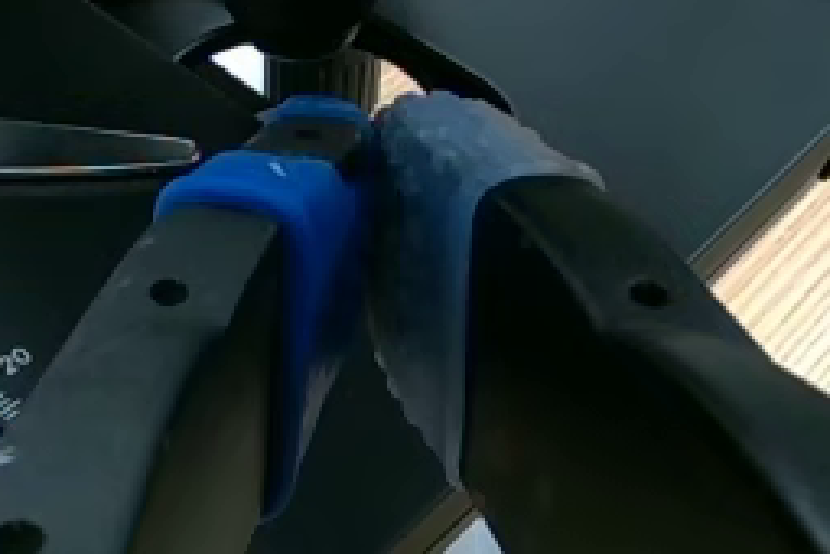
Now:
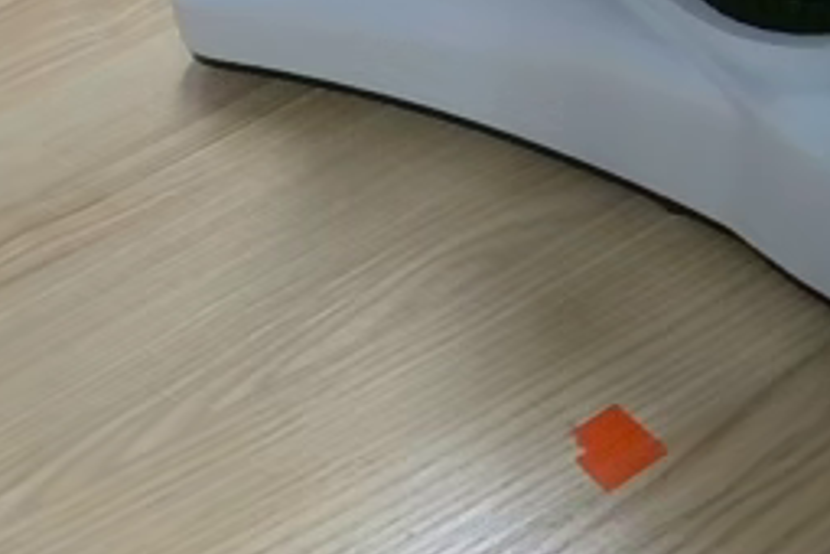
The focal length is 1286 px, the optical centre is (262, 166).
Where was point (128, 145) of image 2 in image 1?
out of view
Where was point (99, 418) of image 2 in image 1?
out of view
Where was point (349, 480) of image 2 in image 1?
out of view
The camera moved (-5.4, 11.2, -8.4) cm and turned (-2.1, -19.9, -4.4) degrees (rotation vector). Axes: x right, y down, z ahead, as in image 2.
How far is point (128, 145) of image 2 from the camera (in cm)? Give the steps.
In image 1: out of view, so can't triangulate
Estimated depth ≈ 45.2 cm
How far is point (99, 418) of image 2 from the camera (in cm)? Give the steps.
In image 1: out of view, so can't triangulate
Estimated depth ≈ 37.0 cm
